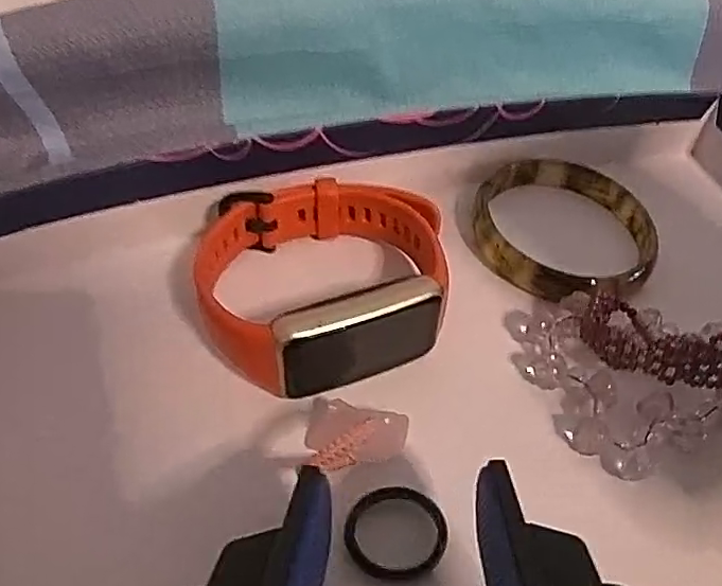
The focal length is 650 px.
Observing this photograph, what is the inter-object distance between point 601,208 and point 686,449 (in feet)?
0.311

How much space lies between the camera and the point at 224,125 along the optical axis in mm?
260

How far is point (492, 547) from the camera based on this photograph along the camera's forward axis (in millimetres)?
100

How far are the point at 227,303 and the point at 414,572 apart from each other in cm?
8.8

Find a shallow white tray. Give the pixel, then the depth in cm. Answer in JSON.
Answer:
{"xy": [24, 398], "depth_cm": 15.1}

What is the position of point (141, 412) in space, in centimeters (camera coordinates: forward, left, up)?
(15.3, 5.4, -2.9)

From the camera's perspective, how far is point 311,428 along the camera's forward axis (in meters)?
0.151

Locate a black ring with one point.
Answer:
(398, 533)

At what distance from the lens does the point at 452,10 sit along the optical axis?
10.16 inches

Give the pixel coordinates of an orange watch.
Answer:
(327, 298)

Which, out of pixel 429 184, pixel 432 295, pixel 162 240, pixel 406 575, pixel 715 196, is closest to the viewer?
pixel 406 575

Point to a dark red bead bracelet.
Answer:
[703,361]

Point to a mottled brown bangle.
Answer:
(565,229)

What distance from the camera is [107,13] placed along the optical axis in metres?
0.219

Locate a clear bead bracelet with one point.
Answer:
[618, 425]

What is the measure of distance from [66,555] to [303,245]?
0.360ft

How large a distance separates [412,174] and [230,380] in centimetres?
8.8

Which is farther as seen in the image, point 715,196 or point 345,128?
point 715,196

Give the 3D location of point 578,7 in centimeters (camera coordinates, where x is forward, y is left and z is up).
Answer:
(27.3, -10.0, 13.5)

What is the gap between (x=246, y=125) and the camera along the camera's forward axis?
262 mm

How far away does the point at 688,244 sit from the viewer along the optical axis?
209 millimetres

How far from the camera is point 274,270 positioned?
18.6 centimetres
